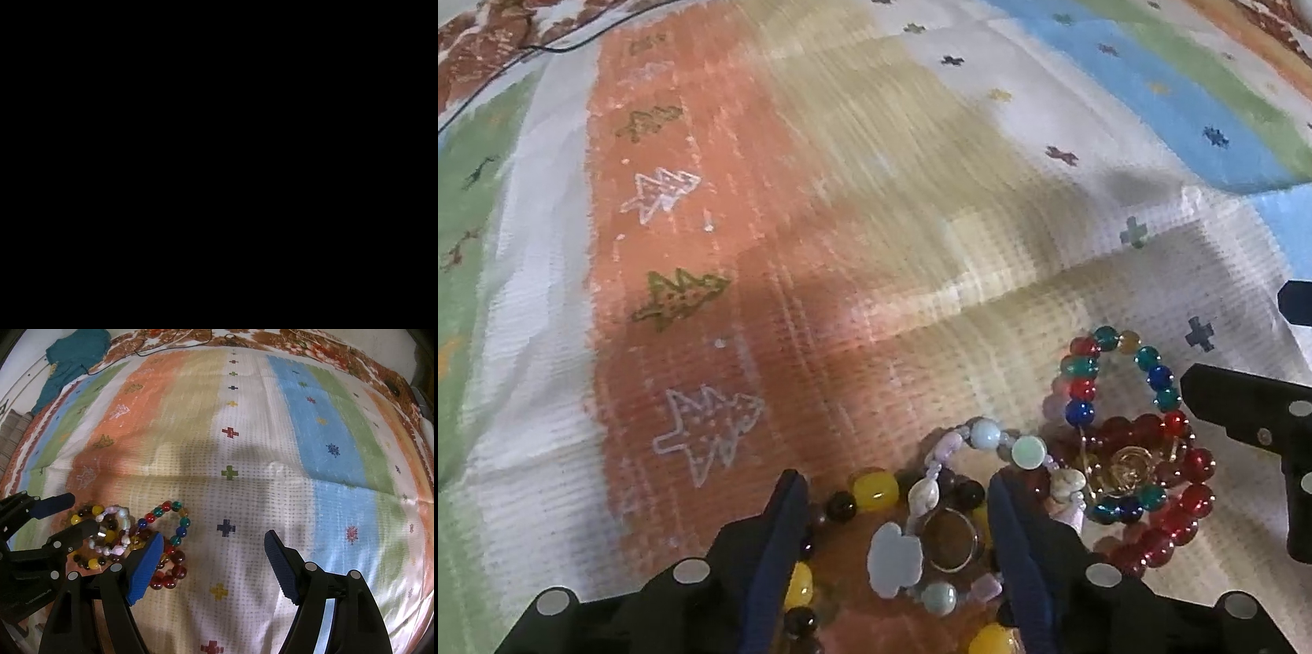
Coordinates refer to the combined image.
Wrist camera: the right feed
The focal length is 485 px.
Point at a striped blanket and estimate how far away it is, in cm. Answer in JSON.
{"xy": [746, 254], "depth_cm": 18.8}
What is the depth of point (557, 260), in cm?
18.7
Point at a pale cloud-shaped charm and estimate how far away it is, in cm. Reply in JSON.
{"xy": [895, 553], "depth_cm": 13.5}
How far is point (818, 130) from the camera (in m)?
0.225
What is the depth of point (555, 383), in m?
0.157
